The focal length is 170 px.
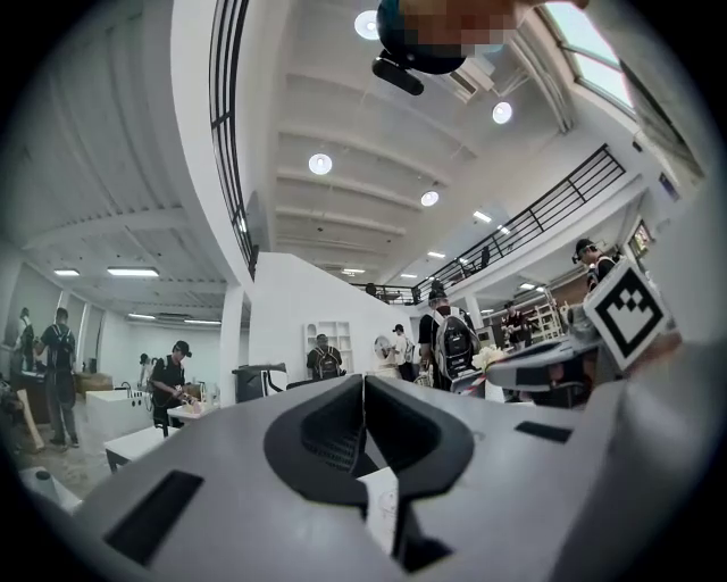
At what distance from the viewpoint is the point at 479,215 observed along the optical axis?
20.064ft

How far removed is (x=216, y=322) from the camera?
4.43m

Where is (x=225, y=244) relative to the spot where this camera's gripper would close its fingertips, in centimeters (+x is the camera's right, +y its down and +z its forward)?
(-181.4, -65.7, 175.0)

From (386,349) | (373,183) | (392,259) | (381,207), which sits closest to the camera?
(386,349)

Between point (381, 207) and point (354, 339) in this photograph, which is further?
point (381, 207)

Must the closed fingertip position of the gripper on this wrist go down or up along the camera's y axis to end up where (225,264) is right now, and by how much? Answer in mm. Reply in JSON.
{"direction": "up", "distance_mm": 430}

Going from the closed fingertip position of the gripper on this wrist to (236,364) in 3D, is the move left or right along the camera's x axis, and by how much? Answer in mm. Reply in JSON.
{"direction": "left", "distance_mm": 2086}

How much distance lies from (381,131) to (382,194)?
2.36 metres

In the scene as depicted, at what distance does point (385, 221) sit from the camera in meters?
7.58

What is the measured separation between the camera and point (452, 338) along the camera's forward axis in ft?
3.90

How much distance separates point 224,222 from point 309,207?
17.129 ft

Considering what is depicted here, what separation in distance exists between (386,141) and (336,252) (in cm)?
597.6

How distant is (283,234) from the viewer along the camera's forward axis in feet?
23.95

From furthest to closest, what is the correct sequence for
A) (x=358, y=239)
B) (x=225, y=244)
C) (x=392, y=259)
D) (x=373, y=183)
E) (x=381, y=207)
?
(x=392, y=259) → (x=358, y=239) → (x=381, y=207) → (x=373, y=183) → (x=225, y=244)

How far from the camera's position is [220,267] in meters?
2.09

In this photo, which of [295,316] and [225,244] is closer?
[225,244]

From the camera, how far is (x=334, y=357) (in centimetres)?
291.0

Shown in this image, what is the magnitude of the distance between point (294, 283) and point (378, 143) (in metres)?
4.77

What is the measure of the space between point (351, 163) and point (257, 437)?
6410mm

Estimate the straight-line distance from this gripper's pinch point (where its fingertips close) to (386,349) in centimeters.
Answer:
463.4

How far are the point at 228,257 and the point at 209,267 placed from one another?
0.95 metres

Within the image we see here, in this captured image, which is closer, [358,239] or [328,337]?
[328,337]

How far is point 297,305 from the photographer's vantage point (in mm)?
3881

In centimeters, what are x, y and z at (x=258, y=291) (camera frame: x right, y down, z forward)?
(-248.0, 1.8, 370.0)

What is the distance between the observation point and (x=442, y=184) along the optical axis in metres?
5.82

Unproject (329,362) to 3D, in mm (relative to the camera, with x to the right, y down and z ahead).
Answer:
(-572, 1232, 2808)

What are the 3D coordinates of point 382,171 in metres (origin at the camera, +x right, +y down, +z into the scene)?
(0.663, -4.165, 5.233)
